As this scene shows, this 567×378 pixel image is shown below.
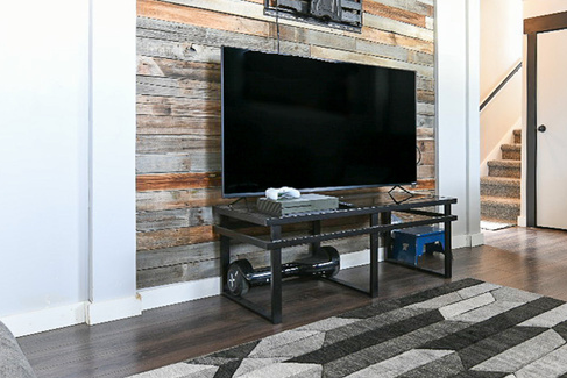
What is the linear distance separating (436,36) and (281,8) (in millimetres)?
1464

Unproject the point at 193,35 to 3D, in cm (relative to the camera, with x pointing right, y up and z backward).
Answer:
(-47, 84, -299)

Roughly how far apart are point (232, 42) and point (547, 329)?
2.20 metres

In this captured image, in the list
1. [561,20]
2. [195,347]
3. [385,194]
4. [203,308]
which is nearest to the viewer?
[195,347]

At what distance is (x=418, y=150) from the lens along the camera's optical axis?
13.2 ft

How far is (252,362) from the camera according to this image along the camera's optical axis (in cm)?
222

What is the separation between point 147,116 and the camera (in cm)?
289

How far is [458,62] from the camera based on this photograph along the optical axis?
4253 mm

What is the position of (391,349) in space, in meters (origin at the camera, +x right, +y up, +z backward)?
(0.44, -0.63, -2.25)

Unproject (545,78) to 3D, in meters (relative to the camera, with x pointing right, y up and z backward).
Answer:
(2.71, 1.14, -5.23)

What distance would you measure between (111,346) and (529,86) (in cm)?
470

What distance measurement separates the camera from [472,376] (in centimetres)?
196

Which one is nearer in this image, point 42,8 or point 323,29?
point 42,8

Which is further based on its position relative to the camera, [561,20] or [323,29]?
[561,20]

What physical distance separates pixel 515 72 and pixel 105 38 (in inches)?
216

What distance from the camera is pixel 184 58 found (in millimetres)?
2971

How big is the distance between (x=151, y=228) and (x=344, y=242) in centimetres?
141

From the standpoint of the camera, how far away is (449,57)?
4188 mm

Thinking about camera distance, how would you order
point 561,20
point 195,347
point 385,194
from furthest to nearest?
point 561,20 → point 385,194 → point 195,347

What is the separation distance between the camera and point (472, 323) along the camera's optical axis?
251cm

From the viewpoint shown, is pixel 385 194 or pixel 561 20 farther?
pixel 561 20

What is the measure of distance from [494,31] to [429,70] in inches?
132

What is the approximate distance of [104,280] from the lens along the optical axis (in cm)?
284
